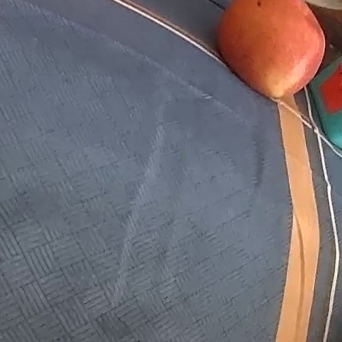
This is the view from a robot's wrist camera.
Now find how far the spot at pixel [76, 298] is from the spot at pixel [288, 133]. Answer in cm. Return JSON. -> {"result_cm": 18.4}
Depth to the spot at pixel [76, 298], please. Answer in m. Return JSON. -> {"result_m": 0.128}
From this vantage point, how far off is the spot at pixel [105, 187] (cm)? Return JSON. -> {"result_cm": 15.5}
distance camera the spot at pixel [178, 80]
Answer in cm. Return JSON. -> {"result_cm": 21.3}
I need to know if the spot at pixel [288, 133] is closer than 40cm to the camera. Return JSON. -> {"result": true}
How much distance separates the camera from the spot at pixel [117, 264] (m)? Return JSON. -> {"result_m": 0.142}
